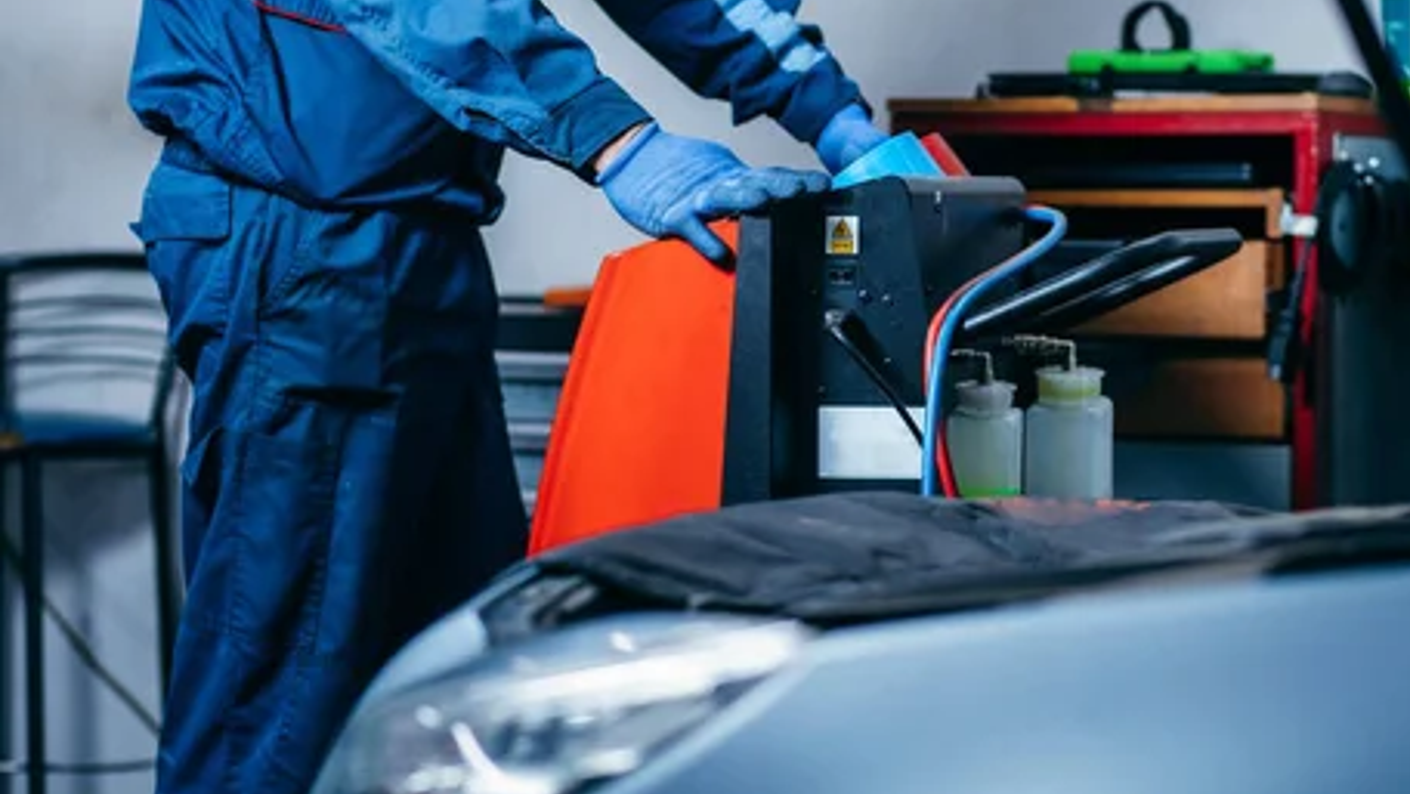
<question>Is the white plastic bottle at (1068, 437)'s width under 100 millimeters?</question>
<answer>yes</answer>
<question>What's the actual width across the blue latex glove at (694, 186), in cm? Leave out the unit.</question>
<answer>9.0</answer>
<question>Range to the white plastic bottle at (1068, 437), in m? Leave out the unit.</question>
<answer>3.018</answer>
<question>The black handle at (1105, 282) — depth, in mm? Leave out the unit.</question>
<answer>2850</answer>
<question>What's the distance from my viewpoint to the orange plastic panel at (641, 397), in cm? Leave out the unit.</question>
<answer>292.8</answer>
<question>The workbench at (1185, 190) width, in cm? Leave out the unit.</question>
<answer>56.7</answer>
